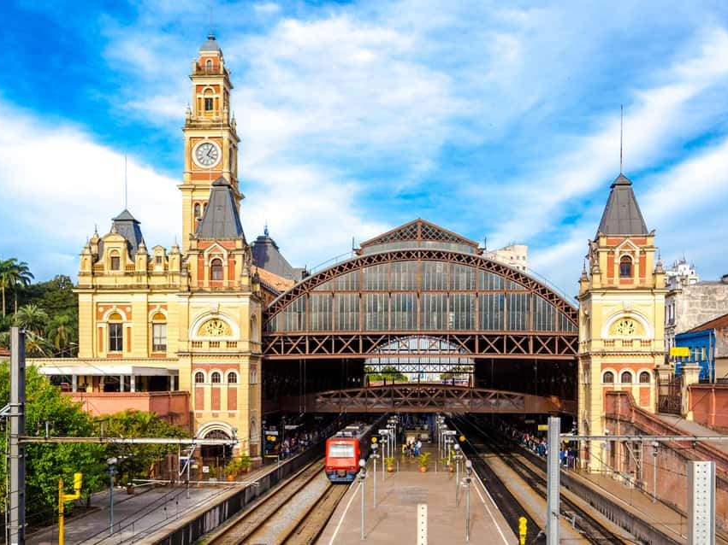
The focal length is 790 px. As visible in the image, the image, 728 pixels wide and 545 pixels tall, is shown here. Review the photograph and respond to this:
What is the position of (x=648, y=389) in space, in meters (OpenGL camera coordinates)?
(21.14, -8.66, -58.44)

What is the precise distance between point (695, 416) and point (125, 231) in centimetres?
4822

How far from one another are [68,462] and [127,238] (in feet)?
120

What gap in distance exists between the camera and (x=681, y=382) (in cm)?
5318

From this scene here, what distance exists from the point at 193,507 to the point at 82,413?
7718 millimetres

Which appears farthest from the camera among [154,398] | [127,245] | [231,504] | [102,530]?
[127,245]

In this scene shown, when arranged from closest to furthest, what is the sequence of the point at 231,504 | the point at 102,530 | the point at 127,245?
the point at 102,530, the point at 231,504, the point at 127,245

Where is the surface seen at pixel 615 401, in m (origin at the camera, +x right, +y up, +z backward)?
(17.93, -9.24, -56.20)

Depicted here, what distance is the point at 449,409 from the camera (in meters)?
67.1

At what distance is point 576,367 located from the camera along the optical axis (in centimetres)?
7012

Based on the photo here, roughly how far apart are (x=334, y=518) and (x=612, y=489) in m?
18.2

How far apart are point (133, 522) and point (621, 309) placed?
125 feet

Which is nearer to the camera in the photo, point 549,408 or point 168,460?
point 168,460

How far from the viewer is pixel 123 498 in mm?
46808

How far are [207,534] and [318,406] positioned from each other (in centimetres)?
3090

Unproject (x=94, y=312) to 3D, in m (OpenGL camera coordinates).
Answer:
(-21.78, -3.22, -64.66)

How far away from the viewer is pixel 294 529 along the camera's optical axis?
40396mm

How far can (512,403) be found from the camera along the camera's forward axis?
2724 inches

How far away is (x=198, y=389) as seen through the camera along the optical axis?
60938 millimetres

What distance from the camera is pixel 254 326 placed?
62915mm

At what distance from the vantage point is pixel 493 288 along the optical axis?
213ft

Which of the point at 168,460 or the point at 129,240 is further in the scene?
the point at 129,240

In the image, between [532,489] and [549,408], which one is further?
[549,408]
